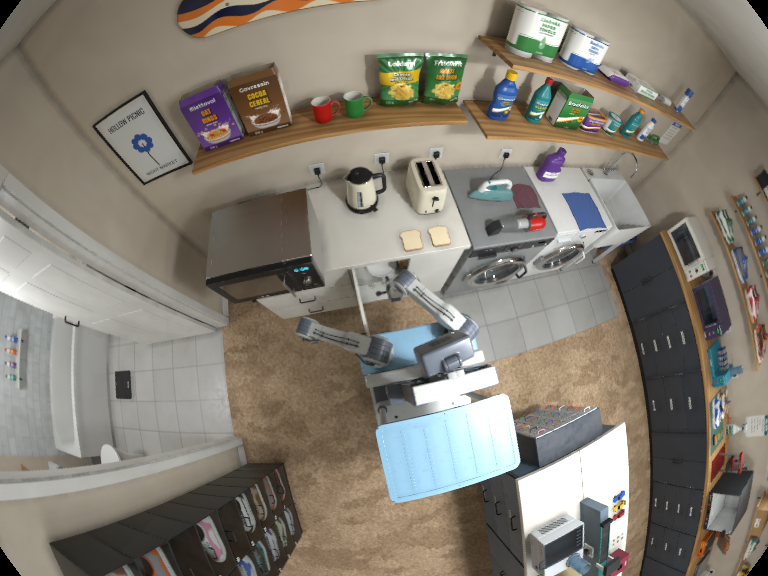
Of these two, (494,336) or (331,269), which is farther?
(494,336)

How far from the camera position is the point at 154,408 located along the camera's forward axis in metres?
1.842

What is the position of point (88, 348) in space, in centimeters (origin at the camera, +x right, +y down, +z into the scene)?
(-304.9, 62.4, 166.3)

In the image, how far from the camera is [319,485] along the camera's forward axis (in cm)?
172.6

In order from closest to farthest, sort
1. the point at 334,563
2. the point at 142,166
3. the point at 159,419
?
the point at 142,166 → the point at 334,563 → the point at 159,419

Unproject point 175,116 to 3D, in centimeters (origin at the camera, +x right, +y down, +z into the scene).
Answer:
(-92.4, -76.0, 82.5)

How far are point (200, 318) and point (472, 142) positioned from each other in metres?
2.265

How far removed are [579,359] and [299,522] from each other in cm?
276.0

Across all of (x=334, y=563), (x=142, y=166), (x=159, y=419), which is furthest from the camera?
(x=159, y=419)

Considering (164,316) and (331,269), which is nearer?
(331,269)

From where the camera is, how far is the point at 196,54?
0.614m

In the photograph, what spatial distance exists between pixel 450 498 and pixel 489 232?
1.951m

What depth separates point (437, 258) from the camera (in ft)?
5.032

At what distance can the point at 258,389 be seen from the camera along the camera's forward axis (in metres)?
1.968

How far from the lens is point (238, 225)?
3.646ft

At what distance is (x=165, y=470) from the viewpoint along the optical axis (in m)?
0.914

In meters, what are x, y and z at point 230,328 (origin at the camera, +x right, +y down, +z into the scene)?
(-1.314, 0.347, 2.128)

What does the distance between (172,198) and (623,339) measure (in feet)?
12.959

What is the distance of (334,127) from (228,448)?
2128 millimetres

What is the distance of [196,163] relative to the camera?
937 mm

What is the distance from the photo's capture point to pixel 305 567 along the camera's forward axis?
1432mm

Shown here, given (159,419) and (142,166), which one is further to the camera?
(159,419)

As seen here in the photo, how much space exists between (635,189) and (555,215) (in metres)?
1.886
